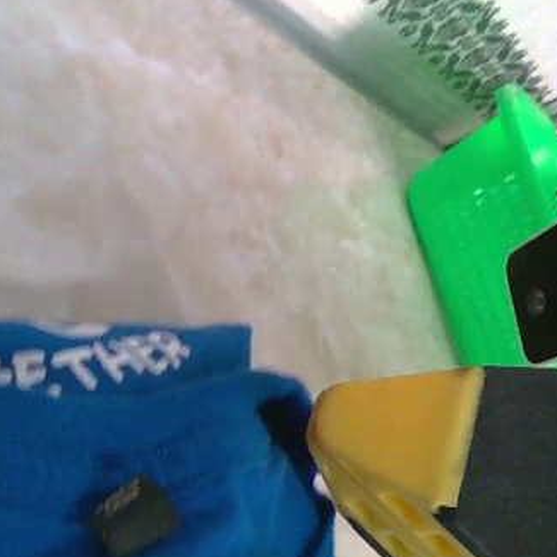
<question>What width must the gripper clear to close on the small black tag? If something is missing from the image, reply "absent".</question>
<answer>From the image, the width of the small black tag is estimated at 1.6cm.</answer>
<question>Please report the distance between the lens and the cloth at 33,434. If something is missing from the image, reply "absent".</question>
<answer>The cloth at 33,434 lies at roughly 13.7cm from the camera.</answer>
